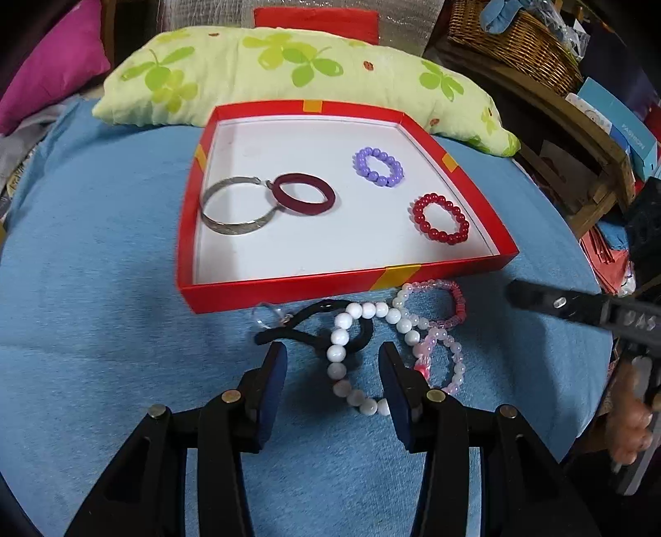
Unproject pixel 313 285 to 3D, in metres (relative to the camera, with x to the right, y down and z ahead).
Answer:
(-0.009, 0.001, 0.140)

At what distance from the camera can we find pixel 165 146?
0.226 metres

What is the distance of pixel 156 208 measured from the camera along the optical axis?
0.566 ft

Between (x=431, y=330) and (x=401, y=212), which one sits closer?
(x=431, y=330)

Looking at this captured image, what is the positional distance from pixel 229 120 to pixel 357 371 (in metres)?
0.316

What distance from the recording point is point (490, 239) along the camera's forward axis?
21.6cm

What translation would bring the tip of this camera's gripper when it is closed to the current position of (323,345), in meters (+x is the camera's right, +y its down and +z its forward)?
(-0.004, -0.001, 0.006)

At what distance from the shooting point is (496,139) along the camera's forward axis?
1.231 feet

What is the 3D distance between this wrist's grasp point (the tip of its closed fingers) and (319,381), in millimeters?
20

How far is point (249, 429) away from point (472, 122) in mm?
515

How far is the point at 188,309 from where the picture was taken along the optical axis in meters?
0.137

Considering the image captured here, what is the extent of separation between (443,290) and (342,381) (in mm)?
106

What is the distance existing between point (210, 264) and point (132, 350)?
0.076 meters

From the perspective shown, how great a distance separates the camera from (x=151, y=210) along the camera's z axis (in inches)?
6.74

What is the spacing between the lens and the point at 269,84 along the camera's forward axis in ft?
0.830

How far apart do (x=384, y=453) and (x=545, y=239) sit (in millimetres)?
378

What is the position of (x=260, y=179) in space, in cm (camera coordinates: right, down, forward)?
(-6.1, -9.2, 20.3)

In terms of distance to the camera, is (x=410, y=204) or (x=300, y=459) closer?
(x=300, y=459)

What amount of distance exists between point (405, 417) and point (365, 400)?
2.22 inches

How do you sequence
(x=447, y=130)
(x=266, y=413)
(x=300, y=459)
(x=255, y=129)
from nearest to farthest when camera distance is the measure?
1. (x=266, y=413)
2. (x=300, y=459)
3. (x=255, y=129)
4. (x=447, y=130)

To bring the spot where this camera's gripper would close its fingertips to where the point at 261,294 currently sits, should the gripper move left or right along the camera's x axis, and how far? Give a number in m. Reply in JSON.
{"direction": "left", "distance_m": 0.037}

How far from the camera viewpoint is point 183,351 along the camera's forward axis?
0.123 metres

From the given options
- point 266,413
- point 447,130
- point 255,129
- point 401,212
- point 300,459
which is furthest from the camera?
point 447,130

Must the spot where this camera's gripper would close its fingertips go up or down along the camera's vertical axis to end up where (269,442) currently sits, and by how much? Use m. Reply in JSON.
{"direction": "down", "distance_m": 0.047}

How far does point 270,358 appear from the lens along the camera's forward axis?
101mm

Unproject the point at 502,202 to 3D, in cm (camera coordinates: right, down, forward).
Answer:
(25.4, -12.0, 29.7)

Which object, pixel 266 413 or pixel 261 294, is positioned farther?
pixel 261 294
